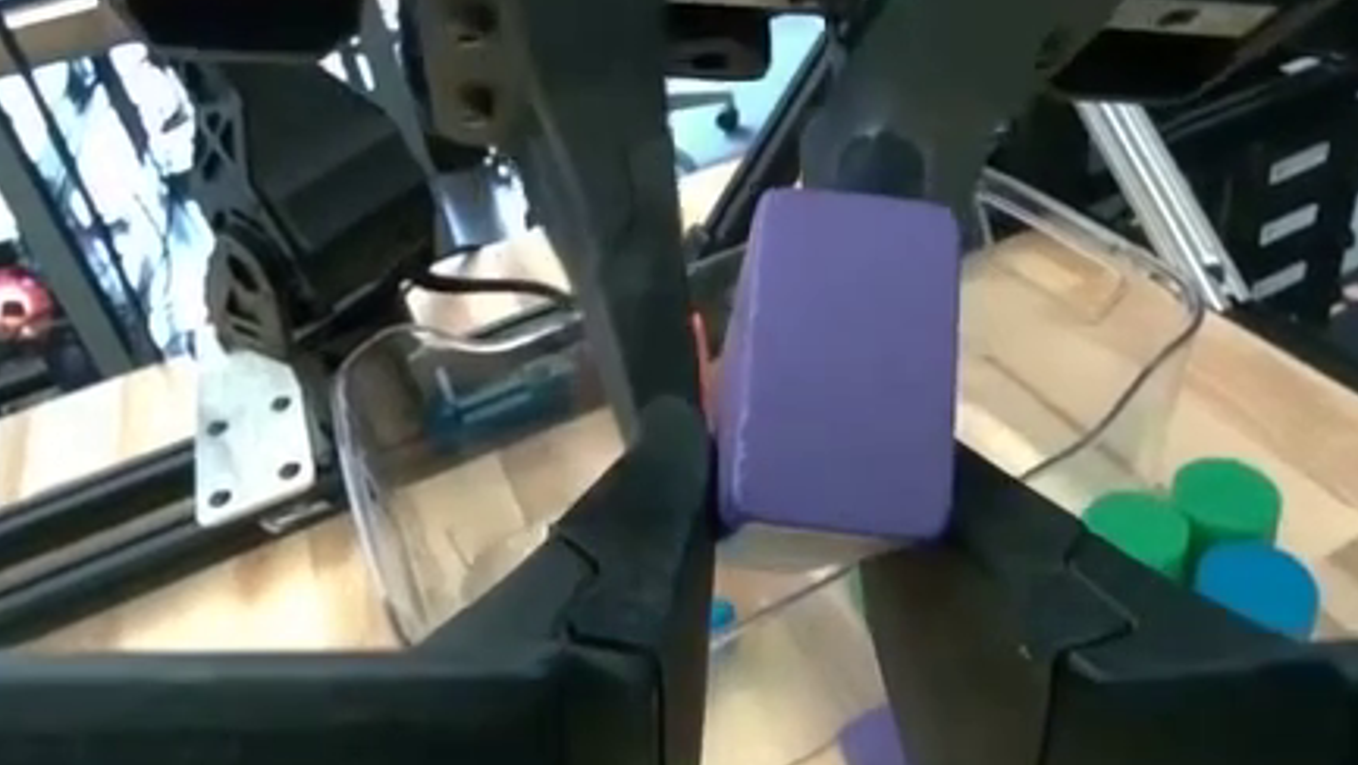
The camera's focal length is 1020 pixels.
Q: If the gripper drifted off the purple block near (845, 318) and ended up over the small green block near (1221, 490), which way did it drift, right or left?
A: right
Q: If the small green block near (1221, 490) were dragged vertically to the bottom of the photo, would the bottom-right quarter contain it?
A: yes
